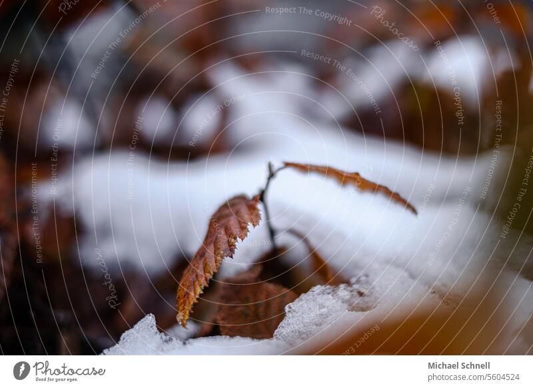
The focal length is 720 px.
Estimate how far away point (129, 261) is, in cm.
28.0
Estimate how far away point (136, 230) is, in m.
0.28
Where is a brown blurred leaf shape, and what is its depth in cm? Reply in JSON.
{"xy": [352, 181], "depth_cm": 28.4}
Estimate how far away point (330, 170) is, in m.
0.28
